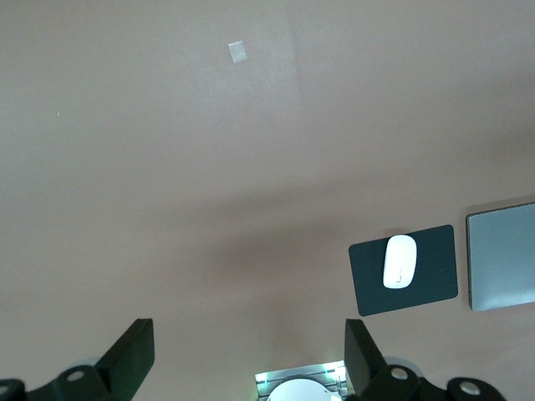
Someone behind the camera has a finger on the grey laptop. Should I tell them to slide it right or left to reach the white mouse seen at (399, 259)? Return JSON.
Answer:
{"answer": "left"}
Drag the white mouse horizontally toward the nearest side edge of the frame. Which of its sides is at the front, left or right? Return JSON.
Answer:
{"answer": "right"}
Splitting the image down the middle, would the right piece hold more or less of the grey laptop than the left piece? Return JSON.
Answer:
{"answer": "more"}
